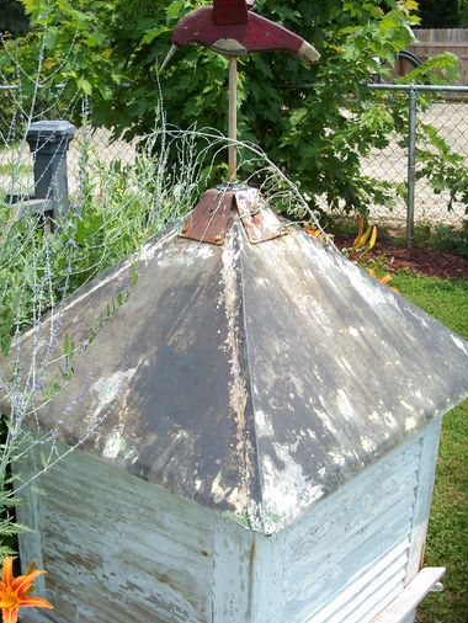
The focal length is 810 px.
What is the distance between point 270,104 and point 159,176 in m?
3.25

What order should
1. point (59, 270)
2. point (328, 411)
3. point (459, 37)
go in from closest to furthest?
point (328, 411)
point (59, 270)
point (459, 37)

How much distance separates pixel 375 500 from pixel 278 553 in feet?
1.42

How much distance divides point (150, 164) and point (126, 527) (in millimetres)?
1575

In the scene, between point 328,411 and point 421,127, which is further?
point 421,127

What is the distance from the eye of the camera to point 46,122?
11.9 ft

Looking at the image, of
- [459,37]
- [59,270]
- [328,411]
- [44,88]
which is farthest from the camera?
[459,37]

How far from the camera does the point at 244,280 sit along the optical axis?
1718 mm

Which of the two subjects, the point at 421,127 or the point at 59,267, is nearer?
the point at 59,267

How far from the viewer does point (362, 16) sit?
5.78 m

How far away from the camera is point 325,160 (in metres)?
6.23

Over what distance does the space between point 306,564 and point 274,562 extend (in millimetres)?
161

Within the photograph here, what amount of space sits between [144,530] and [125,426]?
12.5 inches

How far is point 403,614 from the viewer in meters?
2.19

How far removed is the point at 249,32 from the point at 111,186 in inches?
53.5

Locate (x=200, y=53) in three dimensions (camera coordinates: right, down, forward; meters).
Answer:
(-0.21, -1.62, 5.16)

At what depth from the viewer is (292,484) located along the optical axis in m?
1.45

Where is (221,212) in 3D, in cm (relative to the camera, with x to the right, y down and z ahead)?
(-3, -22, 182)

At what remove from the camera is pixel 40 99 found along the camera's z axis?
5.39 meters

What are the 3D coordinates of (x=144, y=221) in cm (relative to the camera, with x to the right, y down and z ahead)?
(-34, -35, 312)

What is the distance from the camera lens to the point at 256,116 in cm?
605

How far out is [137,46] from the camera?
5463mm

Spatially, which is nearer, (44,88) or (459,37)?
(44,88)
